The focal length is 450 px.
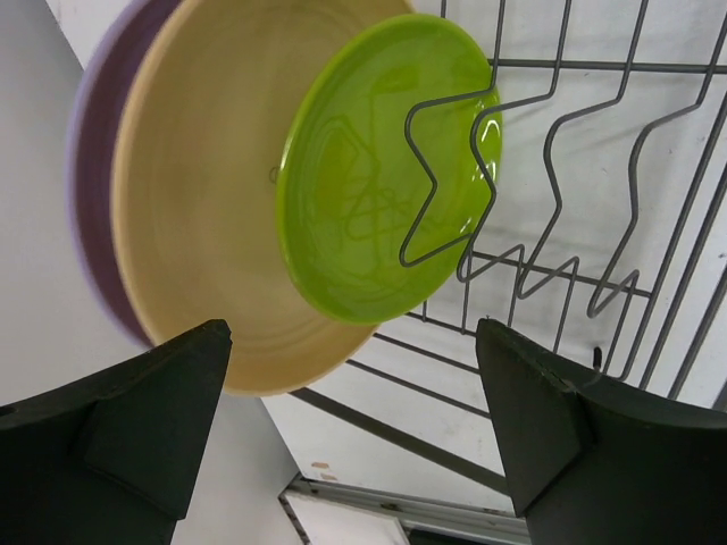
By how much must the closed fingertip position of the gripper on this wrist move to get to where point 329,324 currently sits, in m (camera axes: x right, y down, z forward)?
(-0.016, 0.010, 0.111)

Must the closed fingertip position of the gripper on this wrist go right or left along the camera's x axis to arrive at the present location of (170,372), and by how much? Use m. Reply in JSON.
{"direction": "left", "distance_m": 0.041}

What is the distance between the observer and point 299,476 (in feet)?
2.03

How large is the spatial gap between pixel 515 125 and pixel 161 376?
226 millimetres

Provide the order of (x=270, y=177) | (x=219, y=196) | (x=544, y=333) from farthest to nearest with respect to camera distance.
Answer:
(x=544, y=333), (x=270, y=177), (x=219, y=196)

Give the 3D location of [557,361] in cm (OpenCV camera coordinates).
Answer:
(4.4, 1.9, 10.2)

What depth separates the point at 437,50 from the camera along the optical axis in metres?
0.20

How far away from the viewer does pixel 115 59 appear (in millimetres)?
140

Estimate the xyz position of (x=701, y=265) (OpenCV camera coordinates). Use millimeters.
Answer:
(177, -7, 232)

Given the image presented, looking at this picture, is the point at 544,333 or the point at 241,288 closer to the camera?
the point at 241,288

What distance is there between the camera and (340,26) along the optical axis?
20.2 cm

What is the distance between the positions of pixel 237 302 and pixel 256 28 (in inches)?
4.48

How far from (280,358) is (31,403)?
15.2 cm

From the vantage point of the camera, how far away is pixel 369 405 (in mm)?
429

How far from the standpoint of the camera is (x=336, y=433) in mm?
479

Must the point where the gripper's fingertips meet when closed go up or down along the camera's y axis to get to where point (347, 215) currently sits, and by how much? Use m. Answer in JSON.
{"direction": "up", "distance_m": 0.047}

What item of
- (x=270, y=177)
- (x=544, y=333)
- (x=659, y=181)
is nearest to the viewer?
(x=270, y=177)

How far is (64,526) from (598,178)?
26.1 cm

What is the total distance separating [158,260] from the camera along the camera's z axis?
0.505 feet

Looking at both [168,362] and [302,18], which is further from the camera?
[302,18]

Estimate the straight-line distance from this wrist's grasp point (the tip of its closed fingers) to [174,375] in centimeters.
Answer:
5.9

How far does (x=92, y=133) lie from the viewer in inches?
5.59

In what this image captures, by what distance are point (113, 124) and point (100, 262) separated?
1.88 inches

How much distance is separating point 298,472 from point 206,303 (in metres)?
0.52

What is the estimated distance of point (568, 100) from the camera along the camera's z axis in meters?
0.23

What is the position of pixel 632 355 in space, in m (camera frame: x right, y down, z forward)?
(0.164, 0.048, 0.272)
